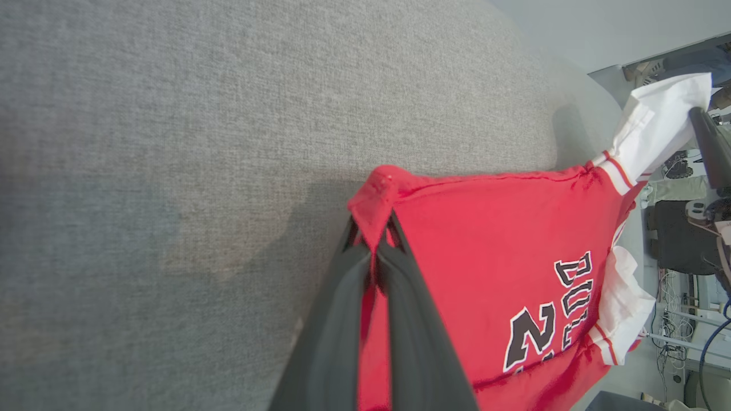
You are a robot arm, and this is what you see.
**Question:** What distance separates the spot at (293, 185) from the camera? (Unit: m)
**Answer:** about 0.122 m

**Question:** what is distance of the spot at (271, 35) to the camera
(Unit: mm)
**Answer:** about 122 mm

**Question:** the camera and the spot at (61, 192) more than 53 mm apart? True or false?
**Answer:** true

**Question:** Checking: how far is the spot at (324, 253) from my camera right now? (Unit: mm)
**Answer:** about 128 mm

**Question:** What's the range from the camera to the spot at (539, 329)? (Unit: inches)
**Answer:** about 9.0 in

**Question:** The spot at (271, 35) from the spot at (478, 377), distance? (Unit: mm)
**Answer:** about 235 mm

